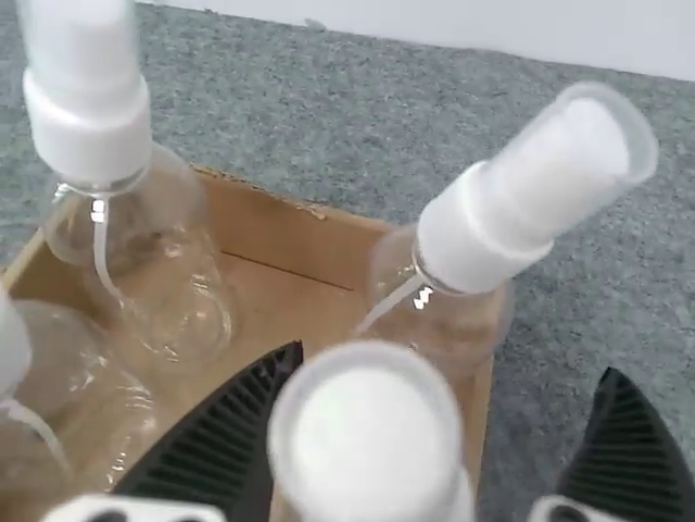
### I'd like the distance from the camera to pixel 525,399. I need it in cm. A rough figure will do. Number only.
26

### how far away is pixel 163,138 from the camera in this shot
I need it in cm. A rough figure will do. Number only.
33

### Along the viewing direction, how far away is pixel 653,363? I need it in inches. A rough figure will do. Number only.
11

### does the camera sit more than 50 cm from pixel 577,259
No.

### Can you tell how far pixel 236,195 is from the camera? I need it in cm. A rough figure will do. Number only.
25

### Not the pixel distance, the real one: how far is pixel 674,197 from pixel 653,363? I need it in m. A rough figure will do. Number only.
0.15

